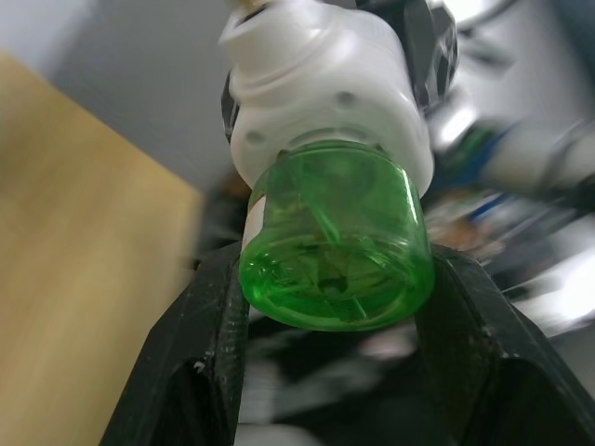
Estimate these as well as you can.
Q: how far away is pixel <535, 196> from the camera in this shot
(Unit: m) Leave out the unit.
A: 0.259
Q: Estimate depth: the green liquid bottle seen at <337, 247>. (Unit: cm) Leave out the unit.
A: 6.5
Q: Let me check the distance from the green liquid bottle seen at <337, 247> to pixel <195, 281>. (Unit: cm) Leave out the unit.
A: 2.9
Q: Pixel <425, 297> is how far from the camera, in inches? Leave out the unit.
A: 2.9
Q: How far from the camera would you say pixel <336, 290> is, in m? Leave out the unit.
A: 0.074
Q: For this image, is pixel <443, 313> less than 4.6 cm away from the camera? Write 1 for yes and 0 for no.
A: 0
